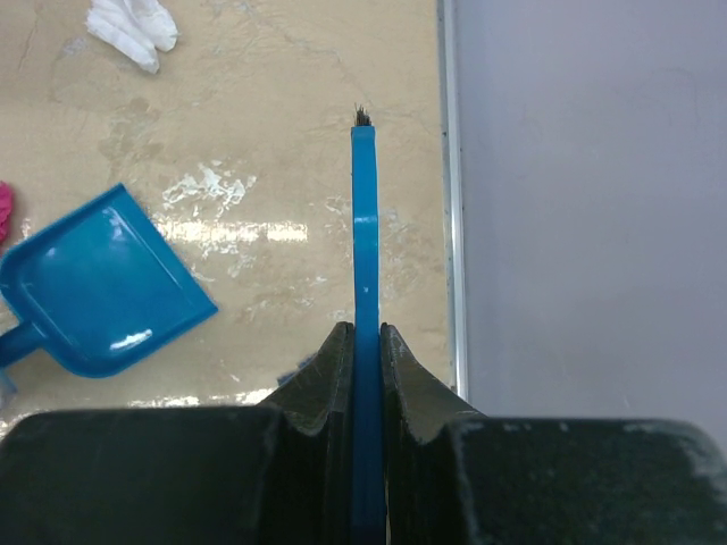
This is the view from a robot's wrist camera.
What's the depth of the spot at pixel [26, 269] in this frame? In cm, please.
Approximately 34.3cm.

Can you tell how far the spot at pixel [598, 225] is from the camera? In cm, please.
Roughly 33.3cm from the viewpoint.

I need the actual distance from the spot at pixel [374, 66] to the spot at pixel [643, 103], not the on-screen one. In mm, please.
Estimated: 247mm.

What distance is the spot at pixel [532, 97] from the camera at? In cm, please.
Maybe 39.4cm.

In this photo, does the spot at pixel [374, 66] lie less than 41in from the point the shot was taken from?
Yep.

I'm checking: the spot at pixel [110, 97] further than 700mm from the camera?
Nope.

